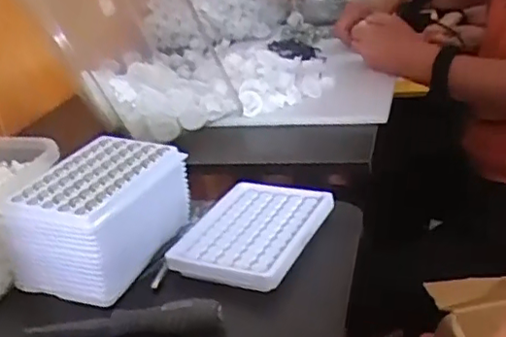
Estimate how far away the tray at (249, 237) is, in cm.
50.5
